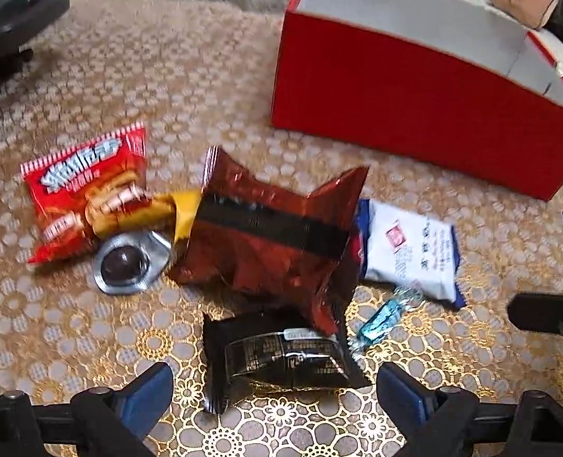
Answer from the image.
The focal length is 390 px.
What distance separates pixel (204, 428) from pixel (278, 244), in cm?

9.7 centimeters.

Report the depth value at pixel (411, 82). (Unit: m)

0.263 meters.

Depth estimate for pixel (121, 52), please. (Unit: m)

0.401 meters.

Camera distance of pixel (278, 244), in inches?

6.8 inches.

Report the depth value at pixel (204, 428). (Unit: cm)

17.2 centimeters.

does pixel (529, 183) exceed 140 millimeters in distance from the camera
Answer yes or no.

Yes.

